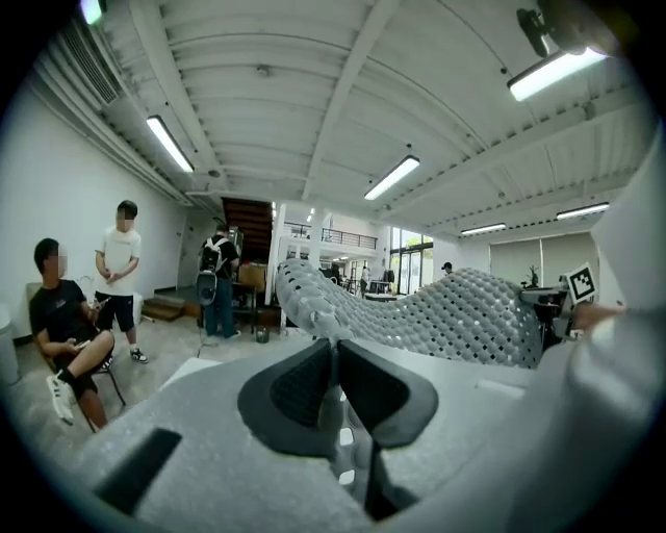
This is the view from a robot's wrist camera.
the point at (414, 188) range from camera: 252 cm
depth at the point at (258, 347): 206 cm
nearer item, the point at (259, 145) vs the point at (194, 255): the point at (259, 145)
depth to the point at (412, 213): 359 cm
